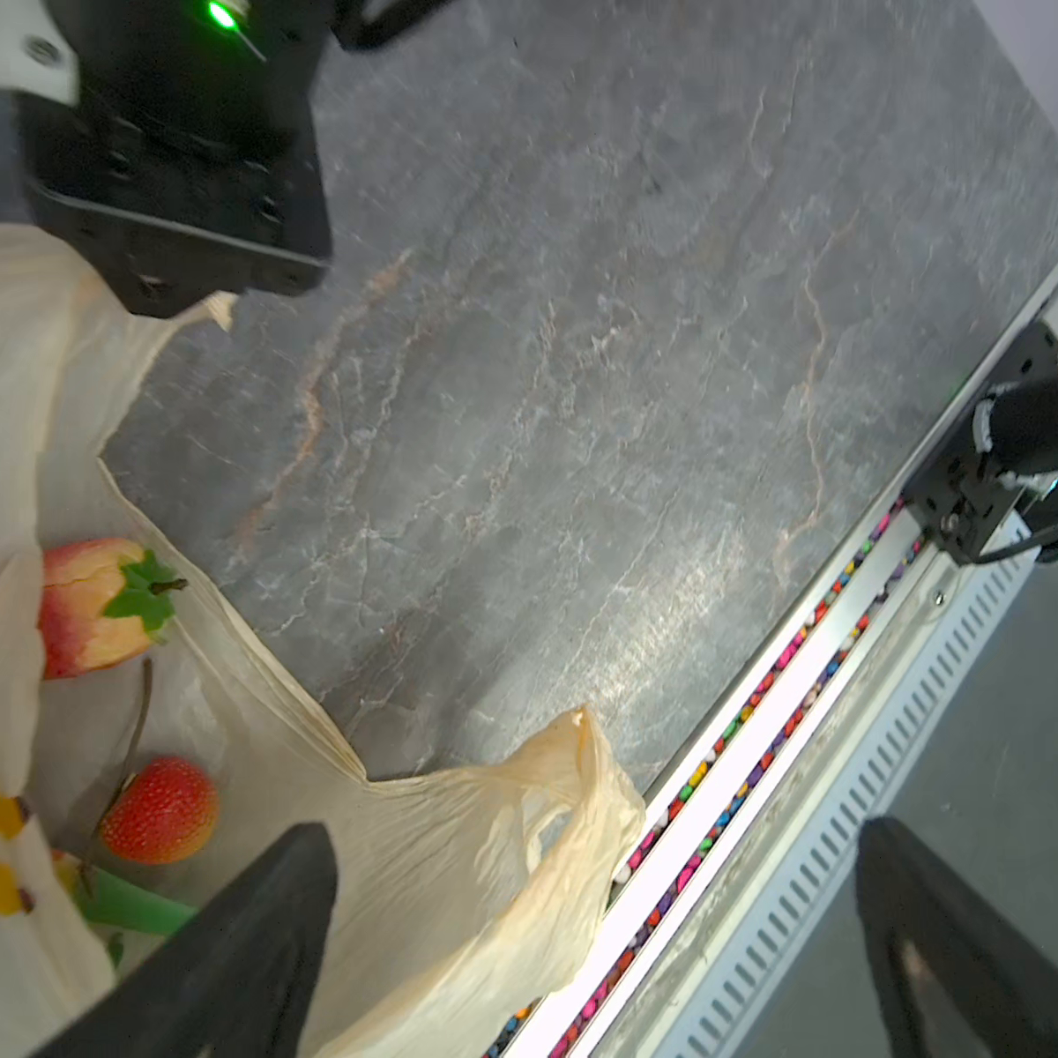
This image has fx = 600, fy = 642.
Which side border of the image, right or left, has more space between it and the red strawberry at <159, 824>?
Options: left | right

right

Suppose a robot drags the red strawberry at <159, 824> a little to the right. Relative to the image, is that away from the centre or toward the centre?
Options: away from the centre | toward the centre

toward the centre

